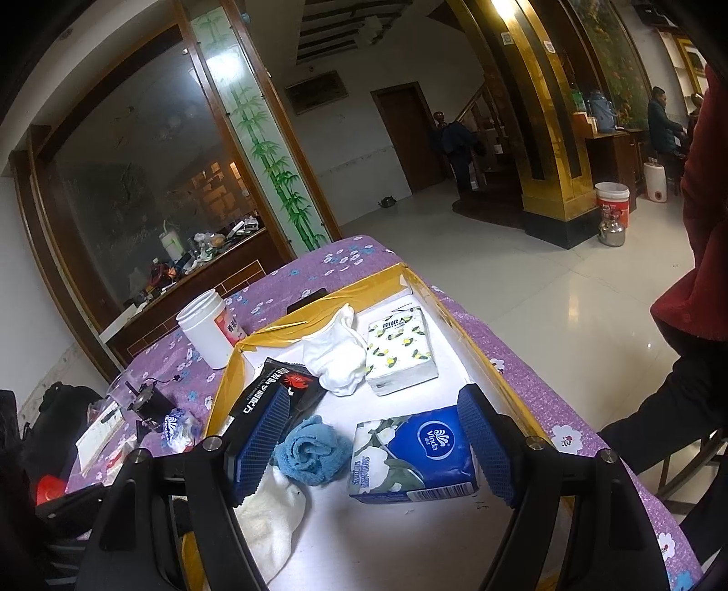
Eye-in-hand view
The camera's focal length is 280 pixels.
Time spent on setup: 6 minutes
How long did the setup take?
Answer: 6 minutes
Could you tell me whether the lemon-print tissue pack at 400,348 would fit into a gap 4 cm wide?
Answer: no
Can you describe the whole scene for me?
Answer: A gripper reaches over a shallow, yellow-edged box holding soft packs, cloths and a black bag, on a table with a purple floral cover. Behind it is a large tiled room with a shiny gold pillar, a bamboo-decorated panel and a wooden door. A few people are in the room.
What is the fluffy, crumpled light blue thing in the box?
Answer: A rolled-up cloth
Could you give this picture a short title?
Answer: Gripper Over a Box of Household Items
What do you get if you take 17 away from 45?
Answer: 28
